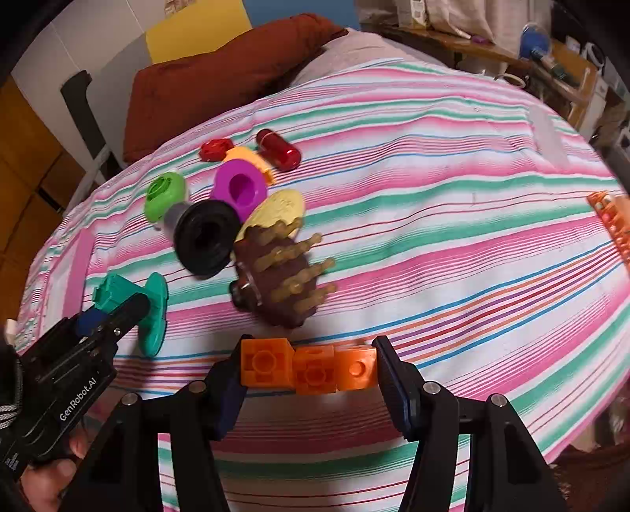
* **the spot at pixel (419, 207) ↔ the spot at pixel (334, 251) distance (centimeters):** 7.9
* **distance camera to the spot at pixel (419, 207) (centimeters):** 17.6
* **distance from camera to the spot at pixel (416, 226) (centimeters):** 16.9
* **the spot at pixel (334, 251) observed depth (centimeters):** 17.3
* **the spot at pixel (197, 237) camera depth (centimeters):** 15.9
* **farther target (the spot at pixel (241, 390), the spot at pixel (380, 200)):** spot at pixel (380, 200)
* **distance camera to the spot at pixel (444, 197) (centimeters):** 17.6
